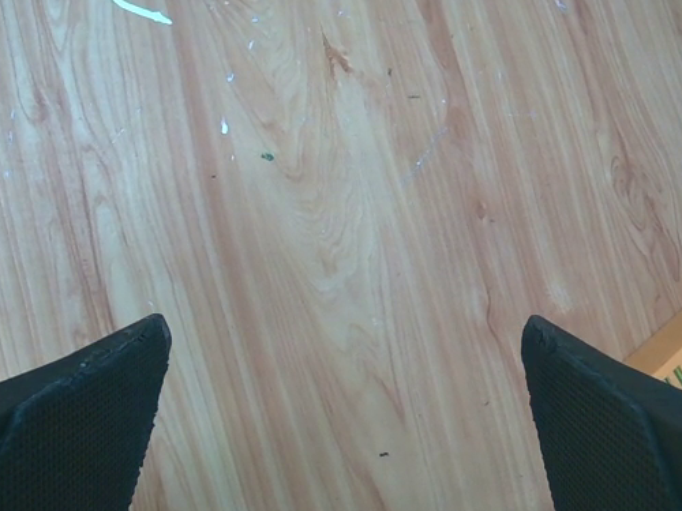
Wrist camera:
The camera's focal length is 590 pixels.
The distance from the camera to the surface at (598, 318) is 325 millimetres.
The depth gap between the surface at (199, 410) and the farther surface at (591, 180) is 67 millimetres.
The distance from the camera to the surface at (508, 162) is 325 millimetres.
